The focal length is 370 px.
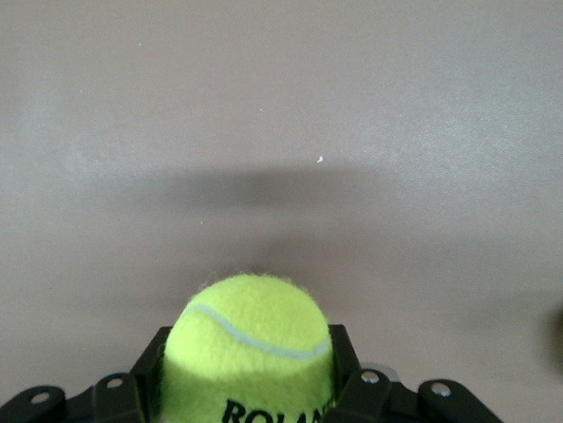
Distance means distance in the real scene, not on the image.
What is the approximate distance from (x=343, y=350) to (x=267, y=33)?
0.229m

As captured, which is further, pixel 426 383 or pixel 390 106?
pixel 390 106

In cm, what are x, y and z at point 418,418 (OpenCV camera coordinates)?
(3.8, 5.7, 10.2)

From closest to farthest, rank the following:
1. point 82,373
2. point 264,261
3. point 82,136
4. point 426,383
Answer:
point 426,383
point 264,261
point 82,136
point 82,373

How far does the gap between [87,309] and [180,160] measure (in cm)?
16.5

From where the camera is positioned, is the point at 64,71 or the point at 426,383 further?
the point at 64,71

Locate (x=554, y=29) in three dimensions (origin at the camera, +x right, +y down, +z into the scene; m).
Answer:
(0.173, -0.115, 0.232)

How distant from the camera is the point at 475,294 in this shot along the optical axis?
261mm

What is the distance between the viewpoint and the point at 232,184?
289mm

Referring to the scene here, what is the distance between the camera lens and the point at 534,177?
24.5cm

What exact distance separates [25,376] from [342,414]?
39.1 cm

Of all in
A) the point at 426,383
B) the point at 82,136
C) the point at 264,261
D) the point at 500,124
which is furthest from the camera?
the point at 82,136

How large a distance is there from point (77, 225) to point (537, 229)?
362 millimetres

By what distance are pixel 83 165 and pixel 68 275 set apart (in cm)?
10.1

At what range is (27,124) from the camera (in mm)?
321

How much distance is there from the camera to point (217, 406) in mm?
110

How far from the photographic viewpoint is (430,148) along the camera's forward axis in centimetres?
25.6

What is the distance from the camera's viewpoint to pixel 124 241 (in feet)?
1.032

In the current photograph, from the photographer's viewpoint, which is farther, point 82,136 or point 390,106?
point 82,136

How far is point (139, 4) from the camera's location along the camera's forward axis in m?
0.287

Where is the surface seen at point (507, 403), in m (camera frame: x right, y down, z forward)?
(0.162, 0.138, 0.265)

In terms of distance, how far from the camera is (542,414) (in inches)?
10.28

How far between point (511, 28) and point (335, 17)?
0.375 ft
